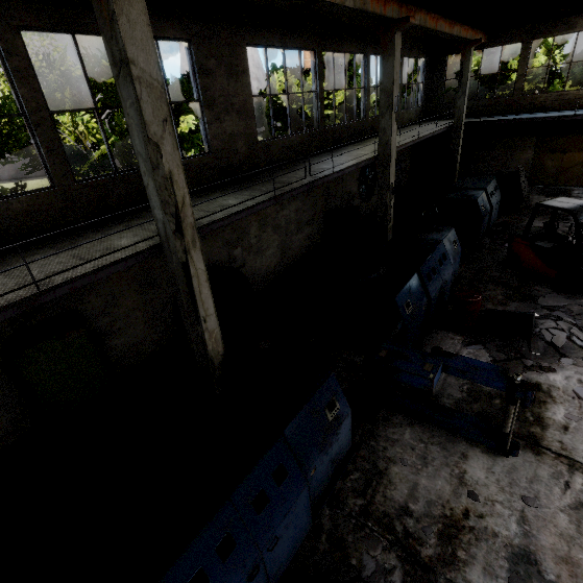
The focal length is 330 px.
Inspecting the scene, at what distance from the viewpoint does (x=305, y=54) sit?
72839 mm

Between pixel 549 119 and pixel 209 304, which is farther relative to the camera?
pixel 549 119

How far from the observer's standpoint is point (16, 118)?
12635 millimetres

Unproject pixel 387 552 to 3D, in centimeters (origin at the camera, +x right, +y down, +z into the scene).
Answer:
(137, 376, 506)

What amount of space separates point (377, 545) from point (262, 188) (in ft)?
25.2

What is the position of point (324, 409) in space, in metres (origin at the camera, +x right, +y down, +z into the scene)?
(0.52, 1.90, 5.53)

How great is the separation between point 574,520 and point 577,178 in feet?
69.2

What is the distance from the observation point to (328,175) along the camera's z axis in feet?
31.1

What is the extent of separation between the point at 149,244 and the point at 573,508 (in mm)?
7836

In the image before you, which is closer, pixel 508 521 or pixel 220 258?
pixel 508 521

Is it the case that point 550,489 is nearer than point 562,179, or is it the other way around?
point 550,489

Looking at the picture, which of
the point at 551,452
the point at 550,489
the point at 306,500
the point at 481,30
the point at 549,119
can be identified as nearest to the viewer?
the point at 306,500

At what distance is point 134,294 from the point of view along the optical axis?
8122 millimetres

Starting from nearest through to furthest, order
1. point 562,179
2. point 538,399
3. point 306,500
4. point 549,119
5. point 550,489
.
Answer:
point 306,500
point 550,489
point 538,399
point 549,119
point 562,179

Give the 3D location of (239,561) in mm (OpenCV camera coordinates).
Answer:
(-623, 3147, 3996)

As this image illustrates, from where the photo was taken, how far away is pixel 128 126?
4.68 meters

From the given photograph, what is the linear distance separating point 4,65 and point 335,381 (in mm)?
7777

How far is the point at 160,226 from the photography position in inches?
212

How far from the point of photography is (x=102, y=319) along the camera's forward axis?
7625mm

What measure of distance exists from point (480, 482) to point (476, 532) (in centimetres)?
84

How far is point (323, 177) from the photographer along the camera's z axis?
30.6 ft

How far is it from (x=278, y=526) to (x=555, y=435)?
5393 millimetres

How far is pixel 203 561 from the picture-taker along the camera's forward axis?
12.2ft
